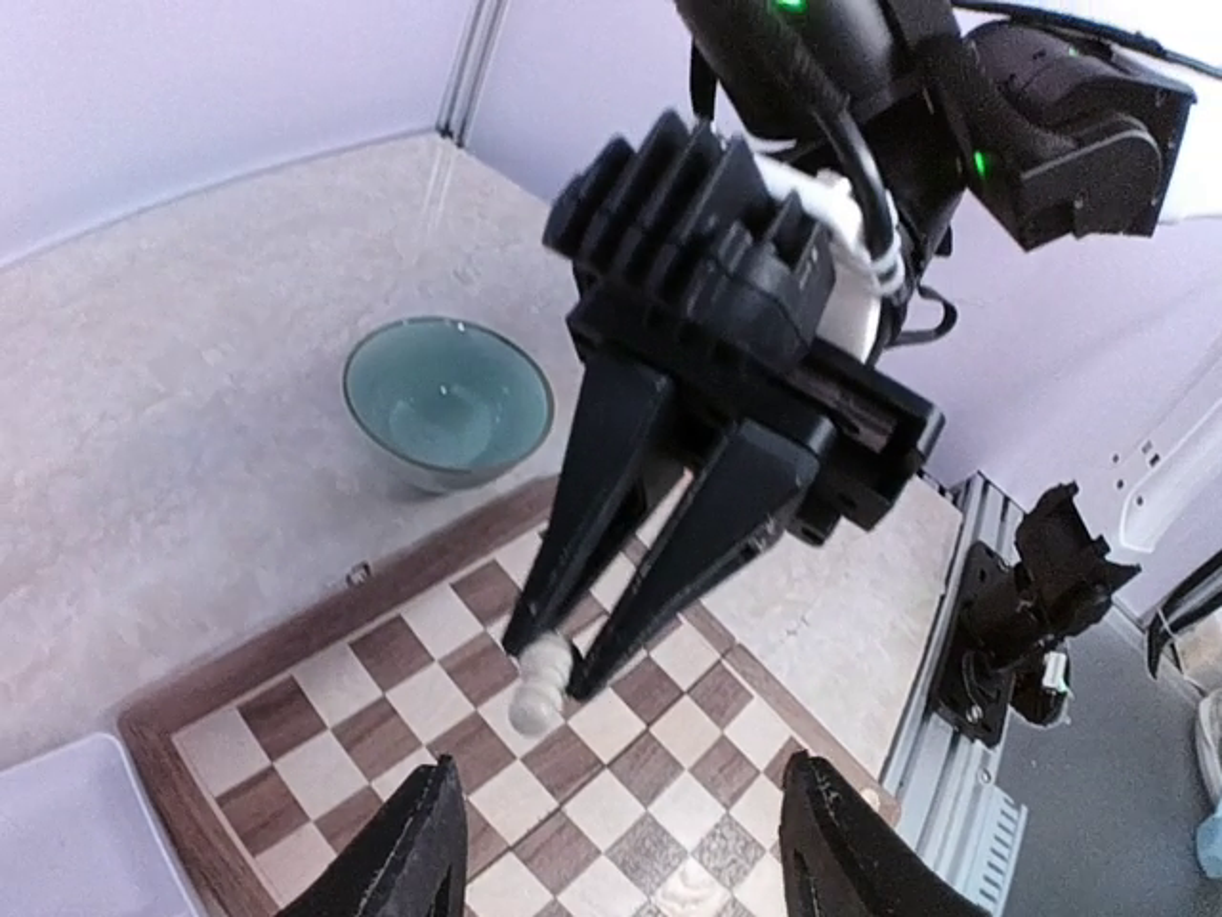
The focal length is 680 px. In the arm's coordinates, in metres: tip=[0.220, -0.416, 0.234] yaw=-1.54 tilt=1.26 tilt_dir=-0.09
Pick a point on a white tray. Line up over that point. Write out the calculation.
White tray: pixel (83, 849)
Spot straight below the gripper: (449, 915)
Gap right in the image ≈ -0.168 m
Gap up in the image ≈ -0.012 m (as if seen from straight overhead; perspective puts the point's pixel above the landing spot)
Image right, in the arm's axes = (cos(yaw), sin(yaw)) = (cos(-1.54), sin(-1.54)) = (0.031, -1.000)
Image up, in the arm's axes = (-sin(yaw), cos(yaw)) = (1.000, 0.031)
Move = gap right × image right + gap up × image up = -0.168 × (0.031, -1.000) + (-0.012) × (1.000, 0.031) = (-0.017, 0.168) m
New position = tip + move = (0.220, -0.416) + (-0.017, 0.168) = (0.203, -0.248) m
Distance to move = √((-0.017)² + 0.168²) = 0.169 m
Lined up already (within 0.02 m)? 0.169 ≥ 0.02, so no
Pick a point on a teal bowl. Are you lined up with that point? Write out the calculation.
Teal bowl: pixel (447, 396)
Spot straight below the gripper: (449, 915)
Gap right in the image ≈ -0.044 m
Gap up in the image ≈ 0.284 m
Image right, in the arm's axes = (cos(yaw), sin(yaw)) = (cos(-1.54), sin(-1.54)) = (0.031, -1.000)
Image up, in the arm's axes = (-sin(yaw), cos(yaw)) = (1.000, 0.031)
Move = gap right × image right + gap up × image up = -0.044 × (0.031, -1.000) + 0.284 × (1.000, 0.031) = (0.283, 0.053) m
New position = tip + move = (0.220, -0.416) + (0.283, 0.053) = (0.503, -0.363) m
Distance to move = √(0.283² + 0.053²) = 0.288 m
Lined up (within 0.02 m)? 0.288 ≥ 0.02, so no
